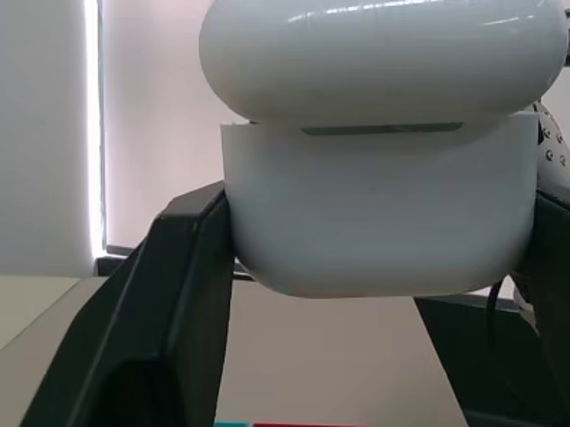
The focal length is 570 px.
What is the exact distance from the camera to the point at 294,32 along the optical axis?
2.81 inches

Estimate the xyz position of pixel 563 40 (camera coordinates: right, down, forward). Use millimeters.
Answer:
(36, -23, 70)

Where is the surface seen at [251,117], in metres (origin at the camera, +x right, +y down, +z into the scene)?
(-0.005, -0.014, 0.080)

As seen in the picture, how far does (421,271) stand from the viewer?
0.09 meters

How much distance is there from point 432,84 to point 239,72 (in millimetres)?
25

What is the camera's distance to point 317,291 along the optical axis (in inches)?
3.62

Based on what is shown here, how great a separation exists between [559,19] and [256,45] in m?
0.04

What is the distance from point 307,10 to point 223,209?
0.04 meters

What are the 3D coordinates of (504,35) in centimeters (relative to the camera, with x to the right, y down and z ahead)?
(2.8, -2.3, 6.8)

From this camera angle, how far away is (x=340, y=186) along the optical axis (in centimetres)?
8.7

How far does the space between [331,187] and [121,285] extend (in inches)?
1.33

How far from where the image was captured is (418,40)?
70 mm

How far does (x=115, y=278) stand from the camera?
0.07 meters

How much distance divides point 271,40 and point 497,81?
0.097ft

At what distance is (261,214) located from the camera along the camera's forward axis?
8.9 centimetres

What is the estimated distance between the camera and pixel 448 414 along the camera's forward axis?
1.297ft

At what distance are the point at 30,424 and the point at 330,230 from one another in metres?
0.05

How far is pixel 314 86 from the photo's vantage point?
0.07m
